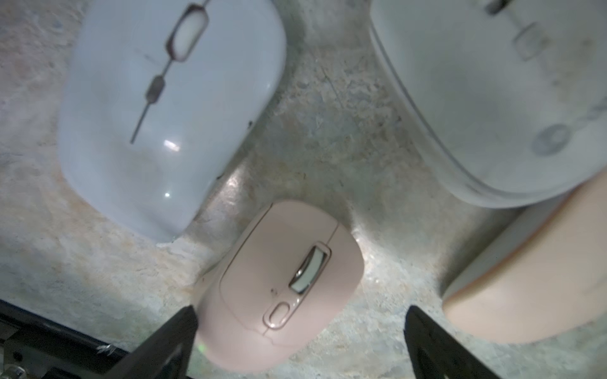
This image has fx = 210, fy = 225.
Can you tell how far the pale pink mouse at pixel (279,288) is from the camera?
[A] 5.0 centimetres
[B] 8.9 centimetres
[B]
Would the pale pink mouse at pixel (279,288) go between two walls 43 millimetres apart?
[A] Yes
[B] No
[B]
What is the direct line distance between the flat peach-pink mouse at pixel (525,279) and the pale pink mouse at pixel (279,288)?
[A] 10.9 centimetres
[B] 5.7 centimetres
[A]
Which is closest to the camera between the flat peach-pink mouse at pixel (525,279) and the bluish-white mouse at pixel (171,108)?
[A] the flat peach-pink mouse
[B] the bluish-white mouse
[B]
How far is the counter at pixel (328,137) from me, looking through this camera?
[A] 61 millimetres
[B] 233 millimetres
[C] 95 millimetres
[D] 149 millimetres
[C]
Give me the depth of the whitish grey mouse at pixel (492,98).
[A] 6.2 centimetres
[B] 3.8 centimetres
[A]
